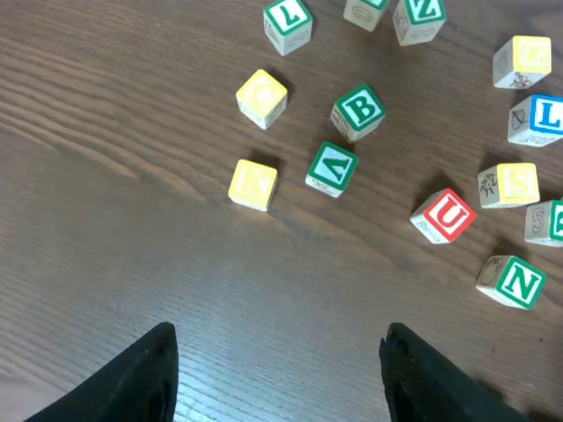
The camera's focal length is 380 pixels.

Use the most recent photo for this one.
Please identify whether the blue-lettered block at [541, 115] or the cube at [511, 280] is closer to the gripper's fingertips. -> the cube
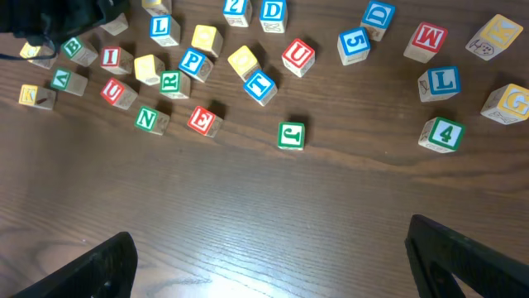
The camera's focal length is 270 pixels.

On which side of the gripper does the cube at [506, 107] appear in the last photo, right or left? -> right
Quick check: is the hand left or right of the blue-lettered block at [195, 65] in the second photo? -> right
